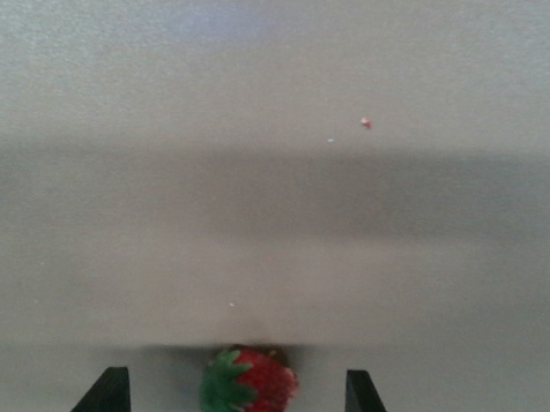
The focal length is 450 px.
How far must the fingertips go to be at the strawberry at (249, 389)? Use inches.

0.4 in

